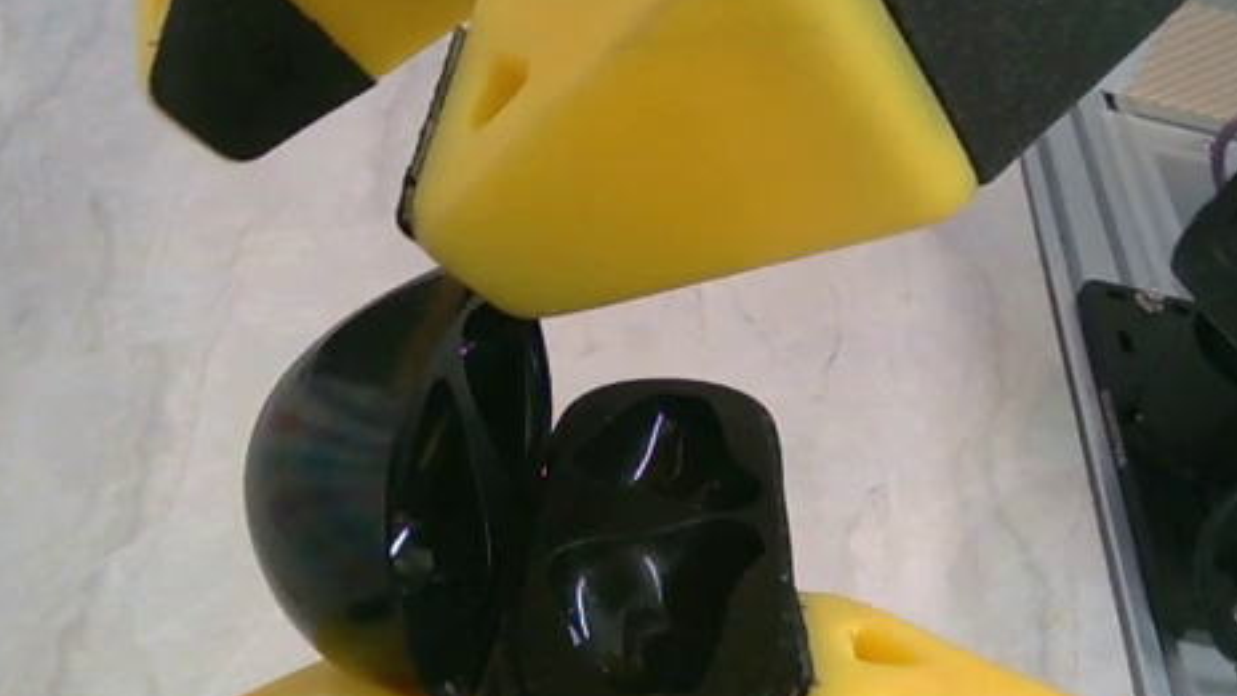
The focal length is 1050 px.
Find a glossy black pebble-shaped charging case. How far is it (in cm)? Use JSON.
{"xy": [401, 438], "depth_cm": 6.5}
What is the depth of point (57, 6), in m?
0.57
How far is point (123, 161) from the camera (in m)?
0.49
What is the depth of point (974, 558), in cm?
41.5
